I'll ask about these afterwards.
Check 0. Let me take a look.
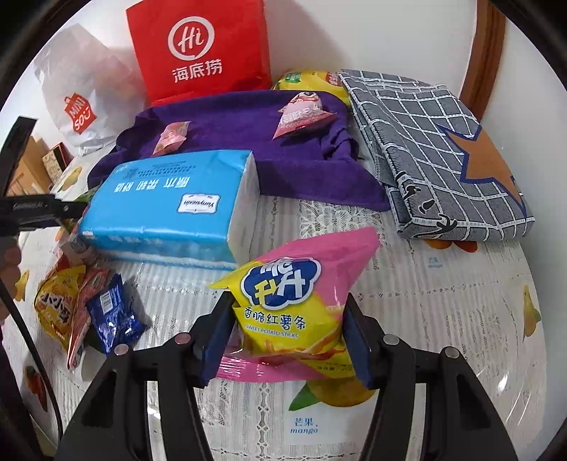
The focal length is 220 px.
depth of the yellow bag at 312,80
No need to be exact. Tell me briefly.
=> Roughly 30 cm from the viewpoint.
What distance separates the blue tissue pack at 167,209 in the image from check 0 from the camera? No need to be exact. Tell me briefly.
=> Estimated at 13 cm.
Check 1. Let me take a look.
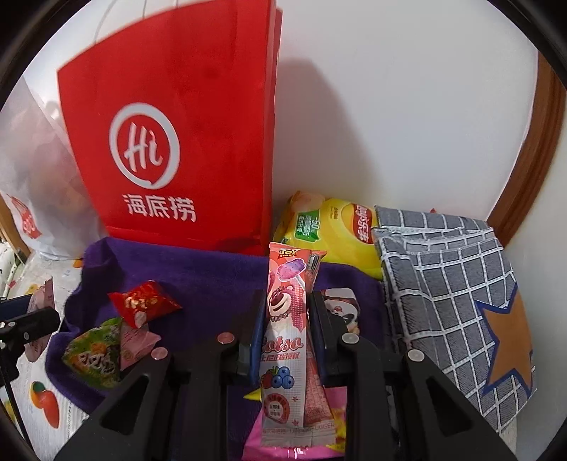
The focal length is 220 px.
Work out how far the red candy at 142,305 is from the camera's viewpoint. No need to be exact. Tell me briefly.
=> That's 17 cm.
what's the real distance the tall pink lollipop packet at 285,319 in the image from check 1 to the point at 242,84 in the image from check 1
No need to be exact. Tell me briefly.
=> About 14 cm.
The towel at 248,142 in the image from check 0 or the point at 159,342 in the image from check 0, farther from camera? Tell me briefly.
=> That's the towel at 248,142 in the image from check 0.
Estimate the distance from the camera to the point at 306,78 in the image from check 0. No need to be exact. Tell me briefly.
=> About 30 cm from the camera.
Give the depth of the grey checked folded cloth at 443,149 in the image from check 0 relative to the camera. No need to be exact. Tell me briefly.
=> Maybe 23 cm.
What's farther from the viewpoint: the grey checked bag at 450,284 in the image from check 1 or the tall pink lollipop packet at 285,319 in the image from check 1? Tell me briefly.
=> My answer is the grey checked bag.
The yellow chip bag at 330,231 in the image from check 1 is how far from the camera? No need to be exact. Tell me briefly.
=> Roughly 25 cm.
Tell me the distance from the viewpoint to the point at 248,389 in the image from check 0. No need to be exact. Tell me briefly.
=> Approximately 12 cm.
